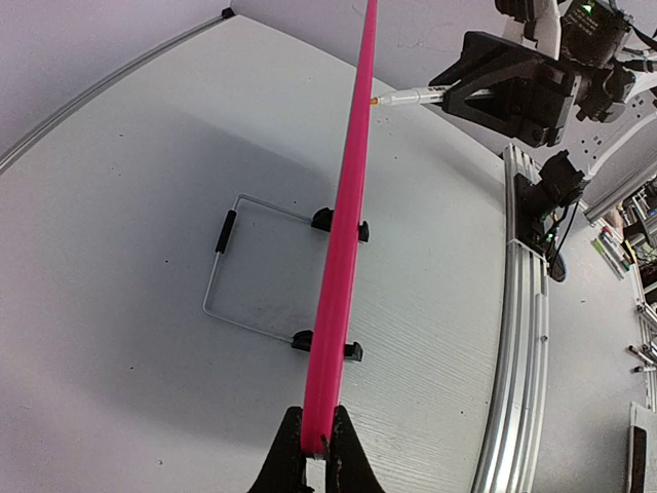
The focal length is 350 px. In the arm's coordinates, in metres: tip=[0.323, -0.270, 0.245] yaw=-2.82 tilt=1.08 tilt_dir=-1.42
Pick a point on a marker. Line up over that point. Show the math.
Marker: at (421, 95)
Where the gripper would land: (239, 438)
Offset right in the picture ≈ 0.058 m
Offset up in the picture ≈ 0.170 m
Picture right, in the arm's axes = (cos(yaw), sin(yaw)) = (cos(-2.82), sin(-2.82)) = (-0.949, -0.316)
Picture up, in the arm's axes = (-sin(yaw), cos(yaw)) = (0.316, -0.949)
Move = offset right * picture right + offset up * picture up = 0.058 * (-0.949, -0.316) + 0.170 * (0.316, -0.949) = (-0.001, -0.180) m
New position = tip + move = (0.323, -0.270) + (-0.001, -0.180) = (0.322, -0.450) m
Length of the move = sqrt((-0.001)^2 + (-0.180)^2) = 0.180 m
Lined up already (within 0.02 m)? 0.180 >= 0.02, so no
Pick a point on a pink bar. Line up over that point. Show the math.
Pink bar: at (332, 326)
Where the gripper would land: (239, 438)
Offset right in the picture ≈ -0.009 m, after correcting for the viewing angle (in raw pixels, the point is right of the landing spot)
Offset up in the picture ≈ 0.015 m
Picture right, in the arm's axes = (cos(yaw), sin(yaw)) = (cos(-2.82), sin(-2.82)) = (-0.949, -0.316)
Picture up, in the arm's axes = (-sin(yaw), cos(yaw)) = (0.316, -0.949)
Move = offset right * picture right + offset up * picture up = -0.009 * (-0.949, -0.316) + 0.015 * (0.316, -0.949) = (0.013, -0.011) m
New position = tip + move = (0.323, -0.270) + (0.013, -0.011) = (0.336, -0.281) m
Length of the move = sqrt(0.013^2 + (-0.011)^2) = 0.017 m
Lined up already (within 0.02 m)? 0.017 < 0.02, so yes
